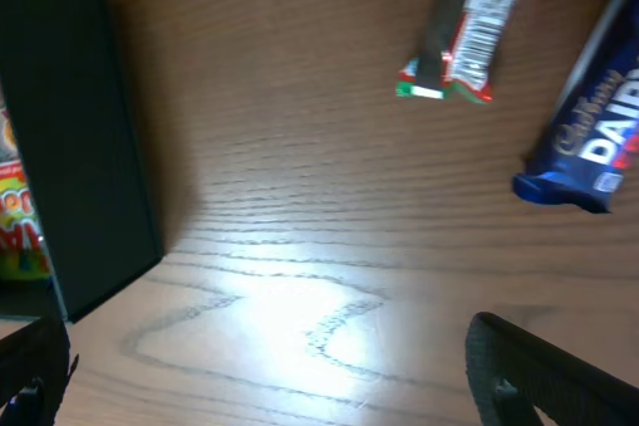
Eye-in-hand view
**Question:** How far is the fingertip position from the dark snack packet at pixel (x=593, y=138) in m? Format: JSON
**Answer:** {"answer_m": 0.151}

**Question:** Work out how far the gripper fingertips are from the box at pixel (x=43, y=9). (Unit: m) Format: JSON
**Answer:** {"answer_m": 0.184}

